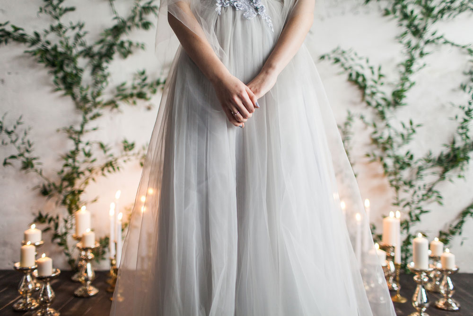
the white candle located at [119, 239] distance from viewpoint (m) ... 1.59
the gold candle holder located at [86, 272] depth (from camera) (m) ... 1.58
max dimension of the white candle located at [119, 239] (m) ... 0.20
